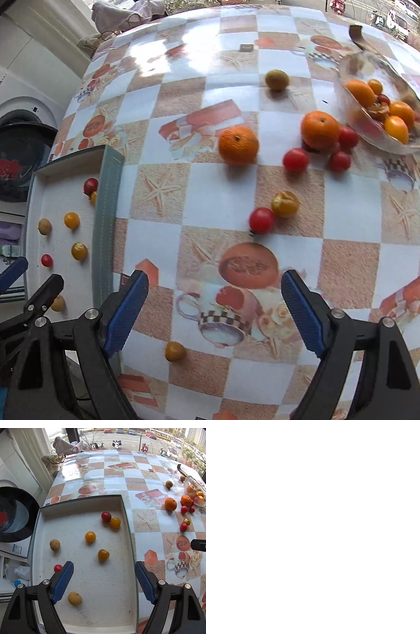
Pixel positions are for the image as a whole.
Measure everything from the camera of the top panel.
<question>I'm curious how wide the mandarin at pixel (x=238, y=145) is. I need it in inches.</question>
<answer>Approx. 1.4 inches.</answer>
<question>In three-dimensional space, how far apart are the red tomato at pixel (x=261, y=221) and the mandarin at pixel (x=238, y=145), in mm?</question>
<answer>Approx. 65 millimeters.</answer>
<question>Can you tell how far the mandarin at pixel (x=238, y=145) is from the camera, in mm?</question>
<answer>Approx. 157 millimeters.</answer>
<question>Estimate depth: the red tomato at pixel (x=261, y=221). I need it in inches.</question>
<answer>Approx. 6.2 inches.</answer>
